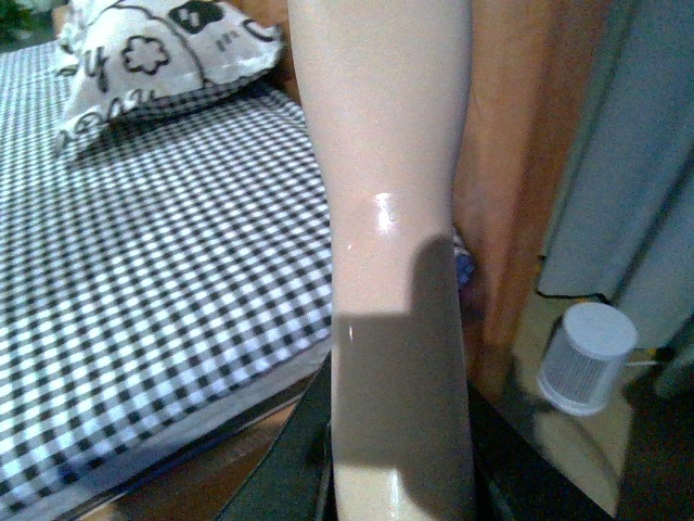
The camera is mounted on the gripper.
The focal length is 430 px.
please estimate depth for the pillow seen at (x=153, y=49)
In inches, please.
about 23.4 in
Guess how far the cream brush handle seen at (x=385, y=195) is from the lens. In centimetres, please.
about 8.1 cm
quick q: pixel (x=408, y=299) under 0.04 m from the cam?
no
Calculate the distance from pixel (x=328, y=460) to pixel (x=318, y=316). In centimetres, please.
about 32.0 cm
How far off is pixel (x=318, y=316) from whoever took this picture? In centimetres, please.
about 38.7 cm
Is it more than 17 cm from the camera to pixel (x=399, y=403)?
no
